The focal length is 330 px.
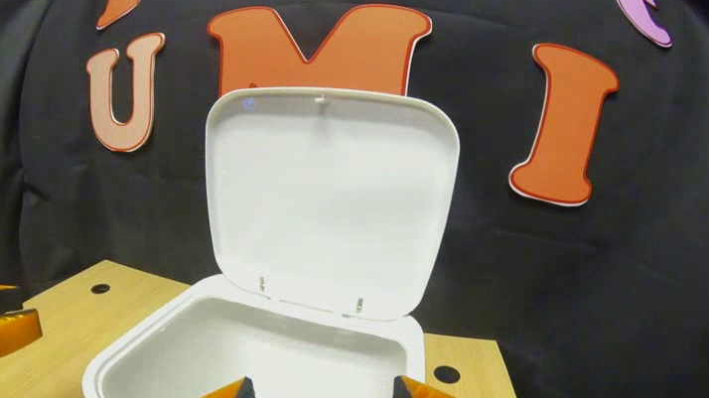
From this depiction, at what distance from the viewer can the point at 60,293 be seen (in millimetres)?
509

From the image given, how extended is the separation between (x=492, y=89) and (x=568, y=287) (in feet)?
1.371

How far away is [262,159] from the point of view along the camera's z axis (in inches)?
9.18

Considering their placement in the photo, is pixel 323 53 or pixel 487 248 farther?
pixel 487 248

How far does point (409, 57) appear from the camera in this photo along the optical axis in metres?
0.402

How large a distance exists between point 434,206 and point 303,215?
3.90 inches

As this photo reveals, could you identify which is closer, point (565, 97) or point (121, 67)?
point (565, 97)

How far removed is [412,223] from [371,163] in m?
0.057

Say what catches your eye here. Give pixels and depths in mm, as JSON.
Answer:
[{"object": "bin", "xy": [119, 378], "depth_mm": 131}]

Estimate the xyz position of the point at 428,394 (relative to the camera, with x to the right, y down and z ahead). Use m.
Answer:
(0.035, 0.094, 0.111)

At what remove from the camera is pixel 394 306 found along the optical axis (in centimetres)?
24.9

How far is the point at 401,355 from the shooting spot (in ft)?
0.717

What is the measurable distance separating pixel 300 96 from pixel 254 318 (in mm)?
218

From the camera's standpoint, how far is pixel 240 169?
23.8cm

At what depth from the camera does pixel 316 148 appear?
8.80 inches

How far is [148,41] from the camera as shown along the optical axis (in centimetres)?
45.0

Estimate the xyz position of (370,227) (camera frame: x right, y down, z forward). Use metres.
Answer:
(0.012, 0.024, 0.235)

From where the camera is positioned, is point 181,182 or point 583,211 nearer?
point 583,211
